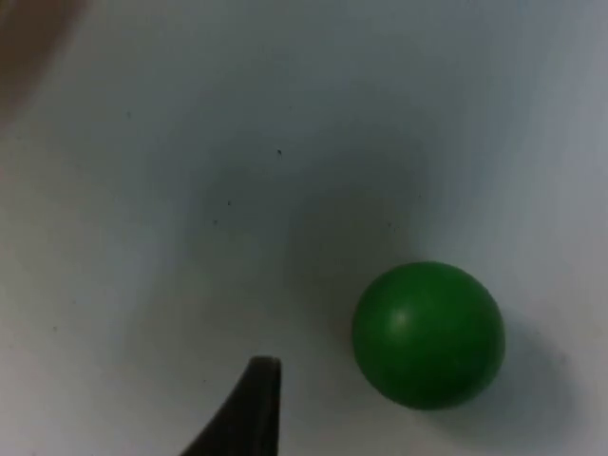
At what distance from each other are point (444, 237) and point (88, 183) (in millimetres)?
123

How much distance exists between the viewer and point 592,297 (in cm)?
19.3

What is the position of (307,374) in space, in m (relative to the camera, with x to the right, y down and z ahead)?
(0.001, 0.043, 0.191)

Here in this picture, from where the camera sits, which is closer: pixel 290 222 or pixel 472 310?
pixel 472 310

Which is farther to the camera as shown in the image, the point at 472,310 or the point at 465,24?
the point at 465,24

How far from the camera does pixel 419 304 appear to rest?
156 mm

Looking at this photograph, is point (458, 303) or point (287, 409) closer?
point (458, 303)

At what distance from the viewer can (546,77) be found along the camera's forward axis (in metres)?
0.205

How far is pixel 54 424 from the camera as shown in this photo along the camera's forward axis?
189 millimetres

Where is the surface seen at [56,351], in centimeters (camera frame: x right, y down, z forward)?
(-8.1, 3.5, 19.3)

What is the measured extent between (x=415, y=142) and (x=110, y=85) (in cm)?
10.9

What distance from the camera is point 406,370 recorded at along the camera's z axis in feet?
0.500

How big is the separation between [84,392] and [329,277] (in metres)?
0.089

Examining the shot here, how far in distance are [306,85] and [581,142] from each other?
0.319 ft

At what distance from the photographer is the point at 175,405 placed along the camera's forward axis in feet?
0.622

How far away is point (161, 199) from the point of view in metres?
0.200

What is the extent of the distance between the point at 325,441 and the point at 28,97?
0.510ft

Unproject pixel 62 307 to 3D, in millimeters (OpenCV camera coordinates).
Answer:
(-80, 21, 194)

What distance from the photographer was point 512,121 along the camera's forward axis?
7.99 inches

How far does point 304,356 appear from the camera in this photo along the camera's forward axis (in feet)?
0.628

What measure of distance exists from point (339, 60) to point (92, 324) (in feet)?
0.409
